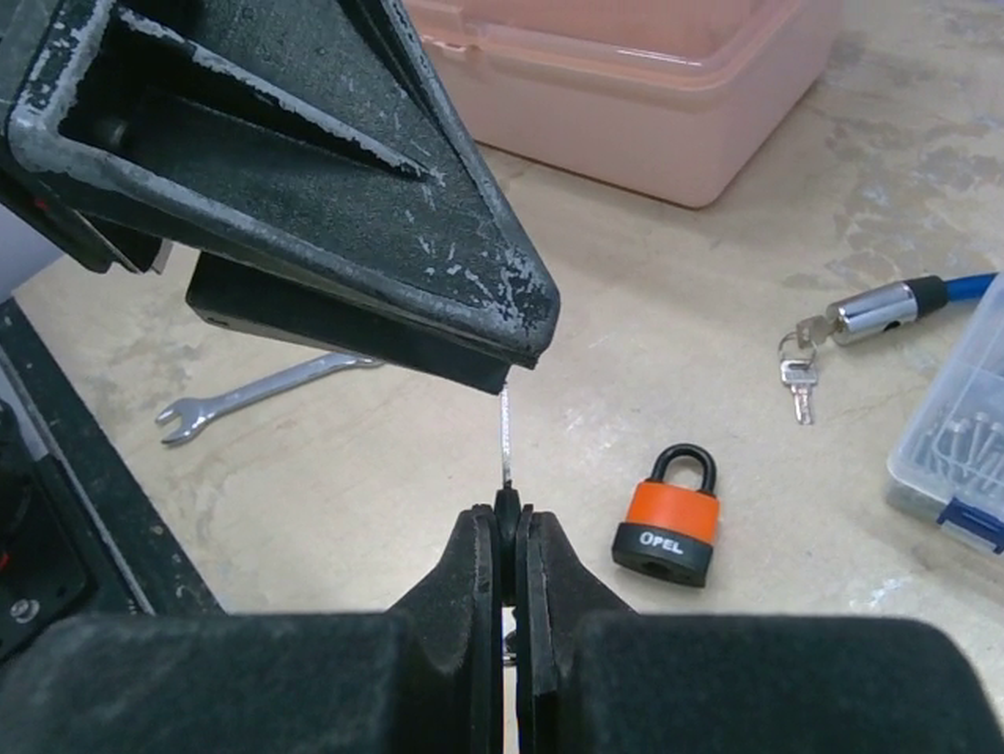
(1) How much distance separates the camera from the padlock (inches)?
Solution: 12.7 inches
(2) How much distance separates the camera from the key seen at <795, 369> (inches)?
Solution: 15.0 inches
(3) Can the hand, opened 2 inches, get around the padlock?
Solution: Yes
